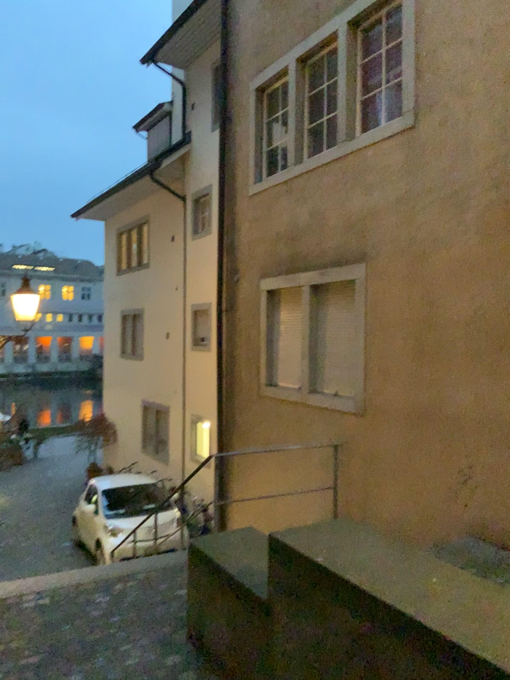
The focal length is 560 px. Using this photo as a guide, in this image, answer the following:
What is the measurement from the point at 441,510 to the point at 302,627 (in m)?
2.60

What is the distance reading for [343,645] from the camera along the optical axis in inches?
92.5

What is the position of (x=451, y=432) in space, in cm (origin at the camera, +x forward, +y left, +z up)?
(472, -165, -84)

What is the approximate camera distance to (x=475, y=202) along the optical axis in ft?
14.8

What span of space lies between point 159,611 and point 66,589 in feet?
2.81

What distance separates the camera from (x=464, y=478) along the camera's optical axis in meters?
4.58

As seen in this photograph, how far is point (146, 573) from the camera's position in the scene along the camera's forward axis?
4695 millimetres

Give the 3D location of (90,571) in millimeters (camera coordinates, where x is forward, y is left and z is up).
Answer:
(4797, 1391, -2028)

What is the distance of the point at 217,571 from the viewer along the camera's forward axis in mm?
3400

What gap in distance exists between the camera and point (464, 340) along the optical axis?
15.1 feet

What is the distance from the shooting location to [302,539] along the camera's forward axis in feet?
8.99

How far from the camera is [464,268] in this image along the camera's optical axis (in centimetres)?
461

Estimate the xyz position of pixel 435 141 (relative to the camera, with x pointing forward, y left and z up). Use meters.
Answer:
(4.88, -1.57, 1.66)

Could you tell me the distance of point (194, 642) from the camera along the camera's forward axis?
3568 millimetres

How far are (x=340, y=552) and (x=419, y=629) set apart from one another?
581 mm
